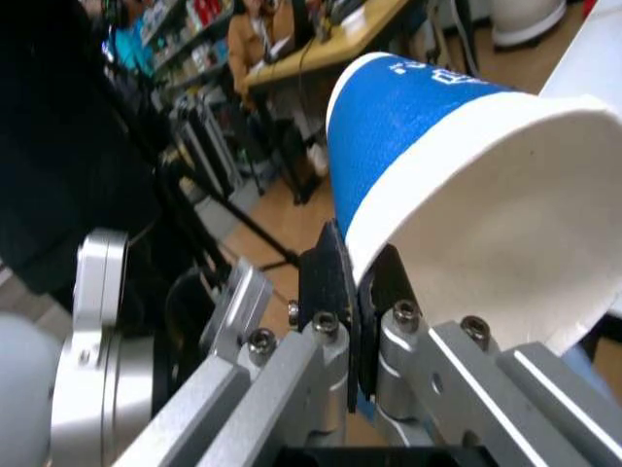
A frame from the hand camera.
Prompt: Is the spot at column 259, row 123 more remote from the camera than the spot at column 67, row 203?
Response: yes

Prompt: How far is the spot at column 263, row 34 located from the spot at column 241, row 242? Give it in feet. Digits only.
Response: 3.5

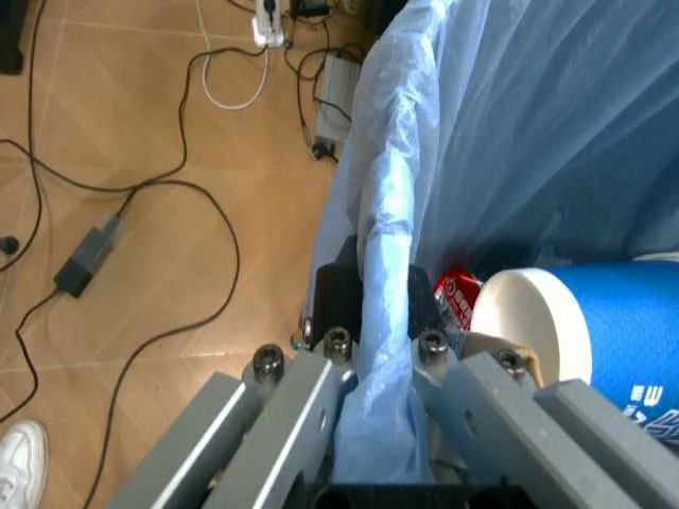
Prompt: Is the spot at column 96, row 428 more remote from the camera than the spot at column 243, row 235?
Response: no

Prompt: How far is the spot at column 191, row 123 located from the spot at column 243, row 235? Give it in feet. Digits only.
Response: 1.0

